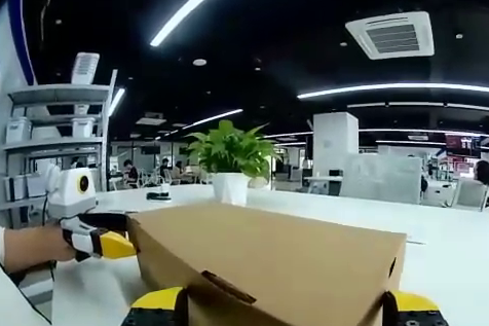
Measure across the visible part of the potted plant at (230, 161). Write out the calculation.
Real size: about 26.9 cm
Opposite edges: (209, 173), (268, 141)
Apparent size = sqrt((268 - 209)^2 + (173 - 141)^2) = 67 px
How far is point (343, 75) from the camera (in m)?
3.23
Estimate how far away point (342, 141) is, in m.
5.09
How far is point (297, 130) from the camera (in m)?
5.51
